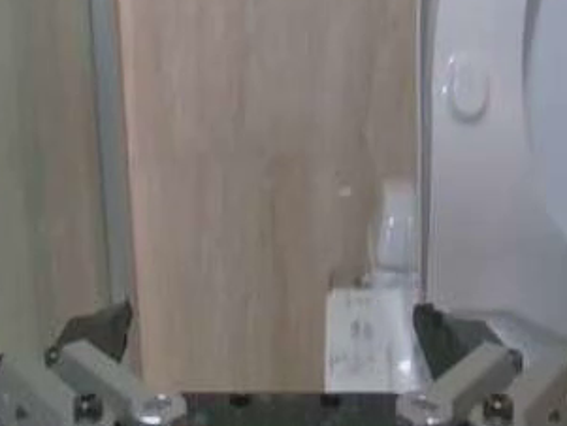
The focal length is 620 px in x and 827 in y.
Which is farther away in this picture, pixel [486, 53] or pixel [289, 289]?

My answer is pixel [289, 289].

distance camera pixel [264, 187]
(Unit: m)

About 0.923 m from the camera.

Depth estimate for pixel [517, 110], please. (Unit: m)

Looks like 0.543 m.

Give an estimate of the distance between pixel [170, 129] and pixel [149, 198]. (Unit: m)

Straight line: 0.086 m.

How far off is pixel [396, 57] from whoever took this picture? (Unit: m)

Pixel [396, 57] sits about 0.879 m away.

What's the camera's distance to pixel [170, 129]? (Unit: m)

0.901 m.

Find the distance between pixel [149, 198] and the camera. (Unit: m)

0.917 m or so.

